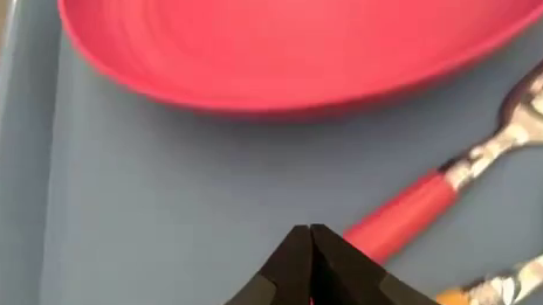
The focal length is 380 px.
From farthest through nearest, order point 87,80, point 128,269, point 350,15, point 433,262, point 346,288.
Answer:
point 87,80 > point 350,15 > point 128,269 > point 433,262 > point 346,288

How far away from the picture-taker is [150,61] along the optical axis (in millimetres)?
180

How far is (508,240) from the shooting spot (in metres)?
0.118

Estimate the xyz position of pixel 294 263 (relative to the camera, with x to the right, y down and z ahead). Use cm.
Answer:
(0.5, 2.3, 7.7)

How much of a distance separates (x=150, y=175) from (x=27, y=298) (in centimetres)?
6.6

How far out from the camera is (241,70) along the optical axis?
173 millimetres

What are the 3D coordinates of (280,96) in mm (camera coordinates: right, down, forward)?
(4, -23, 160)

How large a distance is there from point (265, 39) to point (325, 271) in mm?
128

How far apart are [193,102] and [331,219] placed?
63 mm

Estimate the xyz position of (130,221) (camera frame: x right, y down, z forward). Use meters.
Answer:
(-0.058, 0.028, 0.154)

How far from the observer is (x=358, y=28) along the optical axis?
170mm

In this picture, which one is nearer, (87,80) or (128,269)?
(128,269)

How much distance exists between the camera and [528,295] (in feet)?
0.354

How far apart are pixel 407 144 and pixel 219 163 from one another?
7.5 centimetres

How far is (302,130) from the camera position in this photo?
0.511 ft

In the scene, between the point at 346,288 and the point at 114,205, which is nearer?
the point at 346,288

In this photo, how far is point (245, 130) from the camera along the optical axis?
0.533 feet

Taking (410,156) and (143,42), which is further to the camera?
(143,42)

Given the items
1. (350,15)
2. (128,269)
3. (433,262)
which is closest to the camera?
(433,262)

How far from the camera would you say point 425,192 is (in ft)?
0.403

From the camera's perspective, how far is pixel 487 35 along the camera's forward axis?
0.474 ft

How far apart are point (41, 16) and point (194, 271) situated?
0.616 feet

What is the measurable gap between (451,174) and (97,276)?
0.445ft
